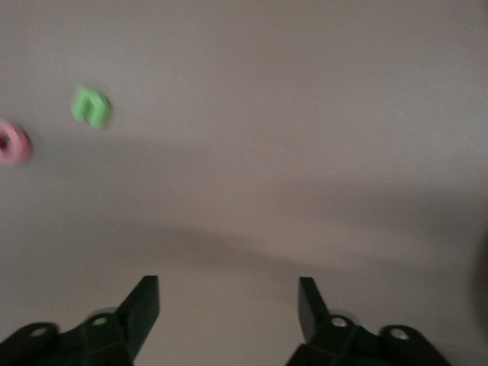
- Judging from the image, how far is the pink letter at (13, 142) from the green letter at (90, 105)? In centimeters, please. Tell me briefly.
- It comes to 7.2 centimetres.
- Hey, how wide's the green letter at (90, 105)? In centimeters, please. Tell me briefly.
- About 3.3 centimetres, judging by the image.
